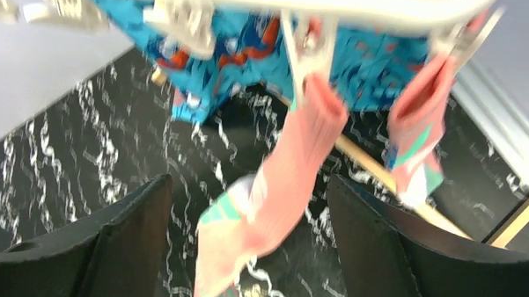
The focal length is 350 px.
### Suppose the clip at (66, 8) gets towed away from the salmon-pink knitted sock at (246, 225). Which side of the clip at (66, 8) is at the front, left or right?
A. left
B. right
A

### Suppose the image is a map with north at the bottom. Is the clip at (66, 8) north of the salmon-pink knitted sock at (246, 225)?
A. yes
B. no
B

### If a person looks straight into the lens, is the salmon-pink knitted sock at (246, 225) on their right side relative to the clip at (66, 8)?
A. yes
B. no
B

